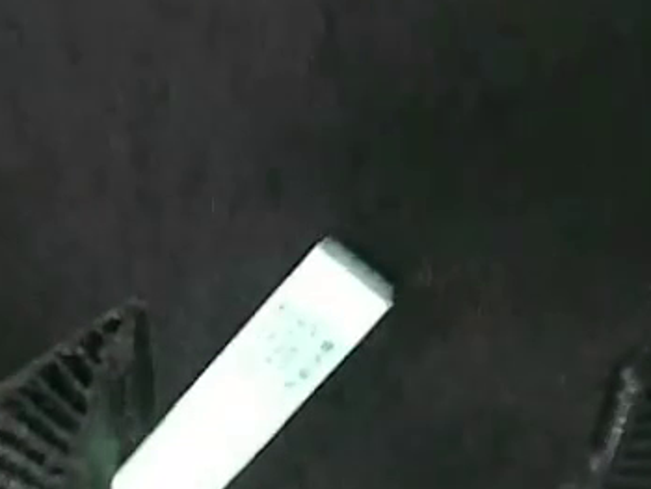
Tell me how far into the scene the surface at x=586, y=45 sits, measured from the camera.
14.4 cm
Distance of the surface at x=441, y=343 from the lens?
15.4 cm
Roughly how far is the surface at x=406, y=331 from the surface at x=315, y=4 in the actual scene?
6.1 cm
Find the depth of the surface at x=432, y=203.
14.9 cm
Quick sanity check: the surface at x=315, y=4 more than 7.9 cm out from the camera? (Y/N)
Y
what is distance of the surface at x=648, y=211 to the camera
14.7 cm
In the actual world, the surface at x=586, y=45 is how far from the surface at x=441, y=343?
5.6 cm
